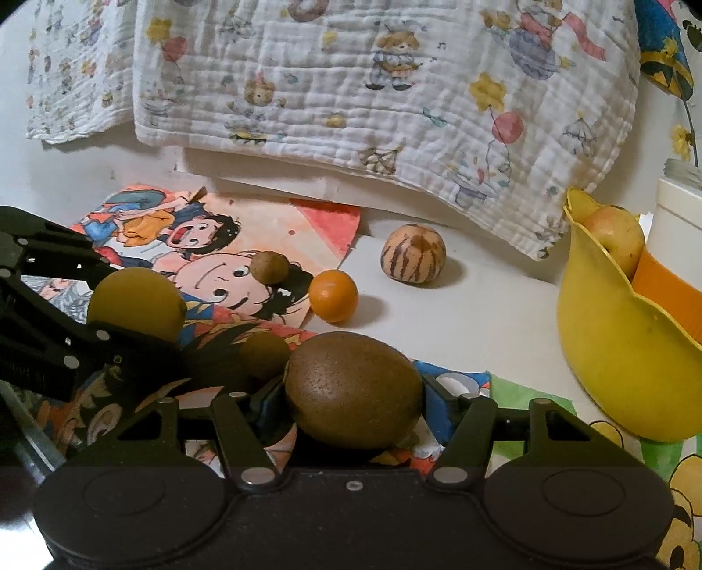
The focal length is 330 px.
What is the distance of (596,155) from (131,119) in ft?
1.63

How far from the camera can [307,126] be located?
0.25m

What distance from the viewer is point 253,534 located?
0.04 metres

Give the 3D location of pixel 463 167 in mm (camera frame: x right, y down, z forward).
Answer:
(84, -105, 230)

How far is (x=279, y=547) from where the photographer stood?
0.124ft

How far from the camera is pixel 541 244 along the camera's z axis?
0.818 feet

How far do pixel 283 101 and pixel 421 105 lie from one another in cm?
11.9

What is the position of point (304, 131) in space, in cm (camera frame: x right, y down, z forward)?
(-4.4, -14.8, 25.5)

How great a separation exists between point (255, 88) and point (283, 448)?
284 mm

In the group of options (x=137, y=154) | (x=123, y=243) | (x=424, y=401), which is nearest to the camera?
(x=424, y=401)

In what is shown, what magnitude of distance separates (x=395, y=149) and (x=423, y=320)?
13.8cm

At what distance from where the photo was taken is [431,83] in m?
0.20

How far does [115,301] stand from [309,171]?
211mm

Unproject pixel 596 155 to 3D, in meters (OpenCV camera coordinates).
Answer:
(0.187, -0.114, 0.184)

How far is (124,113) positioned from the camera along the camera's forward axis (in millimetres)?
279

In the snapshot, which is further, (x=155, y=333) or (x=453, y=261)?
(x=453, y=261)

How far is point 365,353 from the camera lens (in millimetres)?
123

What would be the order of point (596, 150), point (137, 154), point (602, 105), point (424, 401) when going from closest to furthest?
point (424, 401) → point (602, 105) → point (596, 150) → point (137, 154)

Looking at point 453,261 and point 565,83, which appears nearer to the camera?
point 565,83

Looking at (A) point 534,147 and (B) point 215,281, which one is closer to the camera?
(A) point 534,147

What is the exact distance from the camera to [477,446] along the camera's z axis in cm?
6.6

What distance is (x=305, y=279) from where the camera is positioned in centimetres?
25.8

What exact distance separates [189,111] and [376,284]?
0.789ft
